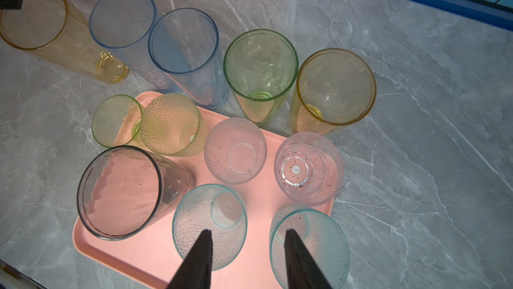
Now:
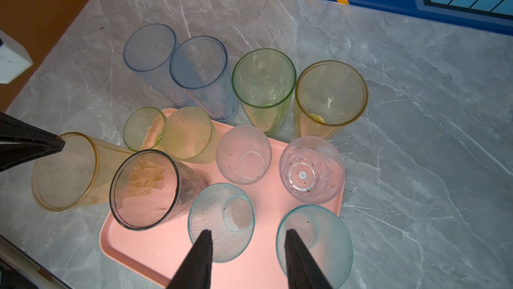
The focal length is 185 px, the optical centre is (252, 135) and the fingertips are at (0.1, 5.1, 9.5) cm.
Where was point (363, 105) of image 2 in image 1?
[370, 103]
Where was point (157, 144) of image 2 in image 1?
[135, 137]
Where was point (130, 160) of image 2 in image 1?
[102, 157]
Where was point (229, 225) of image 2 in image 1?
[218, 221]
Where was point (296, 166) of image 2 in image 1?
[289, 159]
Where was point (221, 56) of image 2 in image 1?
[211, 34]
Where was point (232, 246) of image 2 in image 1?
[222, 245]
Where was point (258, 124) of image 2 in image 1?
[251, 115]
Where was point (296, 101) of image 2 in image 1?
[297, 93]
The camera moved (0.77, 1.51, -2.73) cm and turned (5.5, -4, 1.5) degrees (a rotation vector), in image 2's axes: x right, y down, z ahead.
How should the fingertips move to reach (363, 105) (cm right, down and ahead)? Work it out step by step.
Same point in image 1: (370, 103)
Lens distortion: small
Without the rotation = (370, 103) rotated by (-5.5, 4, -1.5) degrees = (387, 117)
Parallax in x = 387 - 363 = 24 px
Pixels from centre = 387 - 252 = 135 px
Depth = (focal length × move right - pixels from centre × move ahead) / parallax = (185 × 0.77 - 135 × (-2.73)) / 24 = (142.45 - (-368.55)) / 24 = 511 / 24 = 21.3 cm
Right of the camera ≈ 12.9 cm
Down from the camera ≈ -3.1 cm
From the fingertips = (right, down, depth) - fingertips = (12.9, -3.1, 21.3) - (0.1, 5.1, 9.5) = (12.8, -8.2, 11.8) cm
If I closed now, would that point be between the fingertips? no
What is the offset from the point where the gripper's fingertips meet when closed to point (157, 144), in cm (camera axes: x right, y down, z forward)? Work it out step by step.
Same point in image 1: (135, 137)
Lens distortion: small, but non-square pixels can throw off triangulation
Estimated depth ≈ 27.2 cm
Right of the camera ≈ -13.8 cm
Down from the camera ≈ 1.3 cm
From the fingertips = (right, down, depth) - fingertips = (-13.8, 1.3, 27.2) - (0.1, 5.1, 9.5) = (-13.9, -3.8, 17.7) cm
If I closed now, would that point be between the fingertips? no
